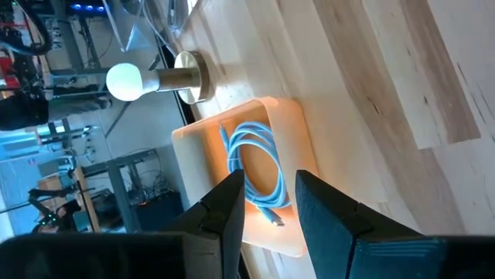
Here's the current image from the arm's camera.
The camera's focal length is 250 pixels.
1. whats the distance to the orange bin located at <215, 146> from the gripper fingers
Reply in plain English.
The orange bin located at <215, 146> is 377 millimetres away.
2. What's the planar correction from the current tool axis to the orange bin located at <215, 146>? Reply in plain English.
In the end effector's frame, pointing the fingers straight at the orange bin located at <215, 146> calls for a shift of 77 millimetres to the left and 115 millimetres down.
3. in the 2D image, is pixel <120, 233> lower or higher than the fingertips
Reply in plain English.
Pixel <120, 233> is lower in the 2D image.
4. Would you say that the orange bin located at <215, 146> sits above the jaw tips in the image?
Yes.
